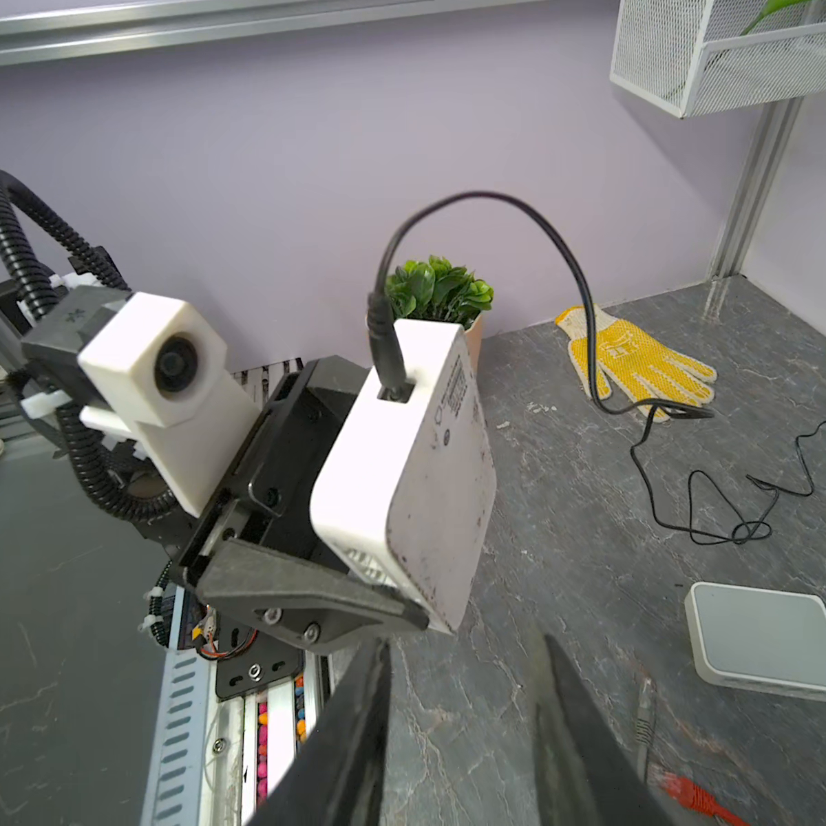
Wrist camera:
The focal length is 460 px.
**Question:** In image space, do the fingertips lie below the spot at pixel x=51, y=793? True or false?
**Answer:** False.

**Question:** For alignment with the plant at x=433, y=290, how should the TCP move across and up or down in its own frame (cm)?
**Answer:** The alignment correction needed for the plant at x=433, y=290 in the gripper's own frame is 1.9 cm left and 4.4 cm down.

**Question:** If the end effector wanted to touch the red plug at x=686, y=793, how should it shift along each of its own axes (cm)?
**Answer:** Using the gripper's own axes, the move from the fingertips to the red plug at x=686, y=793 is 15.9 cm right, 28.3 cm down and 10.6 cm forward.

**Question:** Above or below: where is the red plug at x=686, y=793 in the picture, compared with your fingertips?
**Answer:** In the picture, the red plug at x=686, y=793 is below the fingertips.

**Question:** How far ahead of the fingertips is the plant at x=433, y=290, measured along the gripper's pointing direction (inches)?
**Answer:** 17.3 in in the pointing direction.

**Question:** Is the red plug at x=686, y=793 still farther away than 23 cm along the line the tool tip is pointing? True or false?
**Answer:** False.

